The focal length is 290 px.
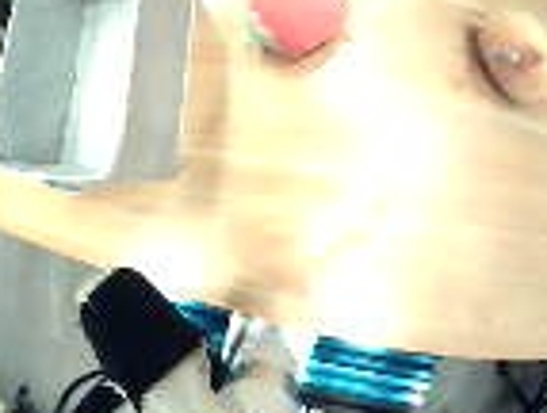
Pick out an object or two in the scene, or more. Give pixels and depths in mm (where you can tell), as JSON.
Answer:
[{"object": "counter", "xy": [430, 216]}, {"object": "black chair", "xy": [143, 330]}, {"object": "red toy", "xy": [300, 1], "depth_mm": 313}, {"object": "grey container", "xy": [86, 63], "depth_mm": 392}, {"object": "tan toy", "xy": [514, 55]}]

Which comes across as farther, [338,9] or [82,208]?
[82,208]

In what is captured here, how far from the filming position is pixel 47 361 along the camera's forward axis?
1264 millimetres

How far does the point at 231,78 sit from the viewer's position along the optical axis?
1.283 feet

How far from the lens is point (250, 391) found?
290mm

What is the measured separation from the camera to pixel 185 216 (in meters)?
0.41

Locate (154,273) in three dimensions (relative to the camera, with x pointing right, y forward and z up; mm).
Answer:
(-173, 413, -106)

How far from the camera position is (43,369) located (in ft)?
4.17

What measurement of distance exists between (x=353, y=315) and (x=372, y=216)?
0.13 meters

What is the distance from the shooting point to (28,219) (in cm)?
42.6

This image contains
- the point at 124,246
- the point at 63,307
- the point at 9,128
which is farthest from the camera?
the point at 63,307

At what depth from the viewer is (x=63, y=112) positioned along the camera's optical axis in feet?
1.26

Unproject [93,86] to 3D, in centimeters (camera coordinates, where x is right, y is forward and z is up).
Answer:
(-28.5, 39.3, 20.8)

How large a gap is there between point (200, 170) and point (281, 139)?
0.12m

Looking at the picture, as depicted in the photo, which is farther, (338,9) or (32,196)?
(32,196)

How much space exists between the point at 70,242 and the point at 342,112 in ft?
1.58

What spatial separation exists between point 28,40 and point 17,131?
15.0 centimetres

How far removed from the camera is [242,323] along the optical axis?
0.45 m
